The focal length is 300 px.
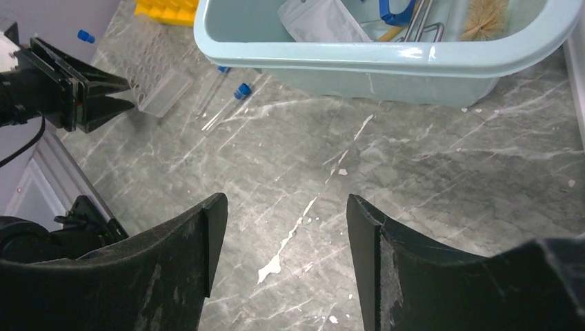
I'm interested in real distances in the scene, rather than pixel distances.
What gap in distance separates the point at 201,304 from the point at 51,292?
0.073m

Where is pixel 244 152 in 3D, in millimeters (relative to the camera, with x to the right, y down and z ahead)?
(-64, -14, 357)

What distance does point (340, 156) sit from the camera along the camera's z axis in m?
0.303

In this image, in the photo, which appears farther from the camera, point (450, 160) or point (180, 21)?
point (180, 21)

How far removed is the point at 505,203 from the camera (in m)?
0.237

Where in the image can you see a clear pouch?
(317, 21)

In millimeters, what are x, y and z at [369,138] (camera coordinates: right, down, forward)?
(70, -25, 293)

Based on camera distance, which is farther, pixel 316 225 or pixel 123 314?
pixel 316 225

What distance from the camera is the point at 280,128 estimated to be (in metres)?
0.339

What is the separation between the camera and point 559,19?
118mm

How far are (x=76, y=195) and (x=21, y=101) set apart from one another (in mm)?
209

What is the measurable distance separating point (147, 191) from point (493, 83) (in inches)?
16.60

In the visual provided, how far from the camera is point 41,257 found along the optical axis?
34.6 cm

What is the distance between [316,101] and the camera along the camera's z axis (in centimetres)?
32.4

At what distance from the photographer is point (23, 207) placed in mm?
567

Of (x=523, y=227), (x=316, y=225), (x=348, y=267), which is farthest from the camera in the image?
(x=316, y=225)

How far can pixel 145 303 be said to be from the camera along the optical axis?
0.229 feet

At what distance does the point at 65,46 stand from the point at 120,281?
24.74 inches

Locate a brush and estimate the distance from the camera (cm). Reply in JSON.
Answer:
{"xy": [486, 17], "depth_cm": 20.8}
